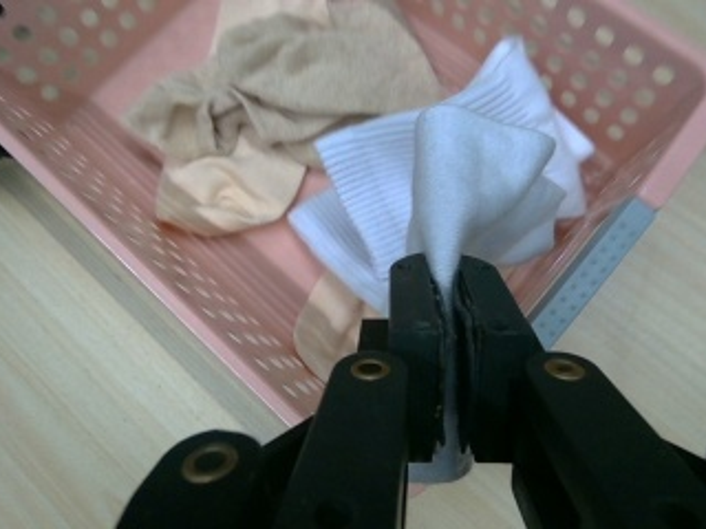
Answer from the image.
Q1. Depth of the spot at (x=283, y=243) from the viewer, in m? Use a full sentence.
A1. Seen from the camera, the spot at (x=283, y=243) lies at a depth of 0.266 m.

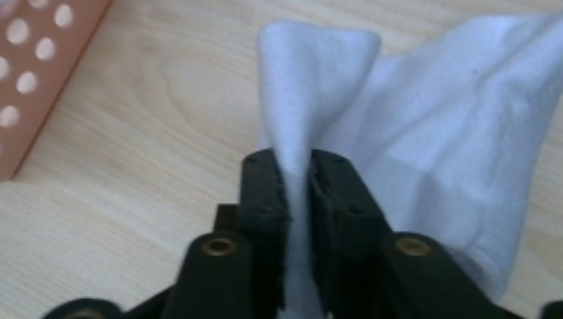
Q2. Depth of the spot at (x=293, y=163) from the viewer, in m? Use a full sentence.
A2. Seen from the camera, the spot at (x=293, y=163) lies at a depth of 0.104 m.

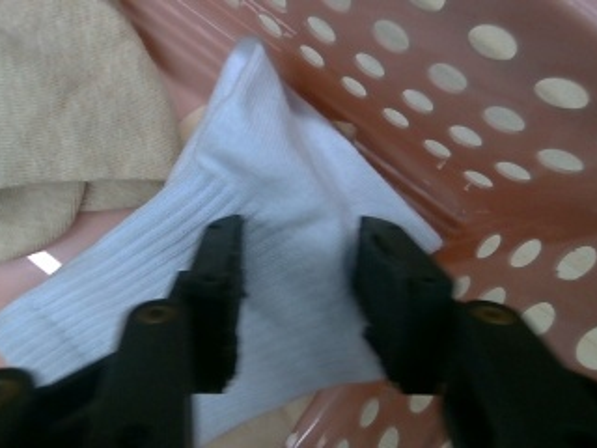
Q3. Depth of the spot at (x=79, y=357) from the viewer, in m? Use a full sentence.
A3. Seen from the camera, the spot at (x=79, y=357) lies at a depth of 0.107 m.

